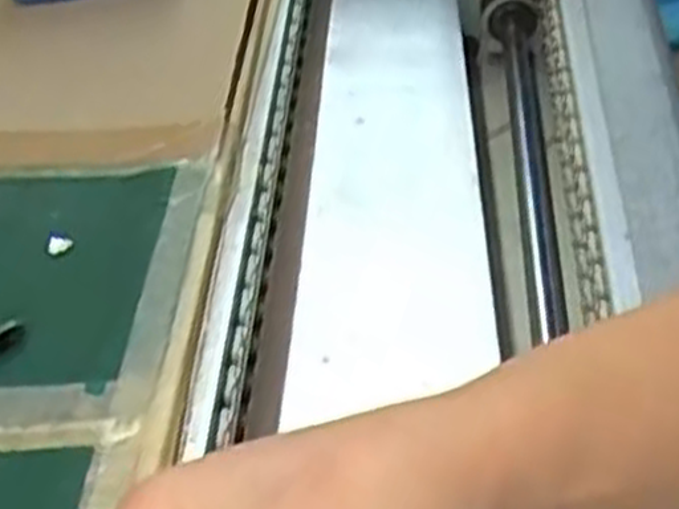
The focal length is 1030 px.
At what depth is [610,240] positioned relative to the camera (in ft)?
1.31

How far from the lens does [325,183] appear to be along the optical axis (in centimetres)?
52.6

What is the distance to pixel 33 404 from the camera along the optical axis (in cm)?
35.6

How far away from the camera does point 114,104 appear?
0.48 metres

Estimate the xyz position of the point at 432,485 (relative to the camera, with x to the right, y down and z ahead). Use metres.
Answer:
(0.021, 0.052, 0.230)

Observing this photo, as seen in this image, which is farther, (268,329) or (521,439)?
(268,329)

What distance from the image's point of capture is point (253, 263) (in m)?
0.42

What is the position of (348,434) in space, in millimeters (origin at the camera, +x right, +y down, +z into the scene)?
(2, 41, 240)

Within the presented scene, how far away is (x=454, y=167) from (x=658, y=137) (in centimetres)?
11.9

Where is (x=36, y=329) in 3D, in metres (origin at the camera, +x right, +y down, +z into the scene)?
(-0.106, 0.027, 0.381)

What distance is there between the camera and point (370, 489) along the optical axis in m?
0.23

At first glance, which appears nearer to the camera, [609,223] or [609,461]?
[609,461]

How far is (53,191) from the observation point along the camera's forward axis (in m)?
0.44

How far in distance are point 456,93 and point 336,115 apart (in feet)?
0.22

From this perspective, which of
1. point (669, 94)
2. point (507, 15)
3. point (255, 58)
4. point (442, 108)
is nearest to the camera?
point (669, 94)

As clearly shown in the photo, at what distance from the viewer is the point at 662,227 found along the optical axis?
0.39 meters

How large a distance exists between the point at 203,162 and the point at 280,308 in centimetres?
6.9

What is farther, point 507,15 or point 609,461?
point 507,15

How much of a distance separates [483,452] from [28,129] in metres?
0.31

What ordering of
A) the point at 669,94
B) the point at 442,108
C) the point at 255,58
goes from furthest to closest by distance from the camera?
the point at 442,108 → the point at 255,58 → the point at 669,94

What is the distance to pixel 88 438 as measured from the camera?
0.34 m

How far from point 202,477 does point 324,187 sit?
0.983ft
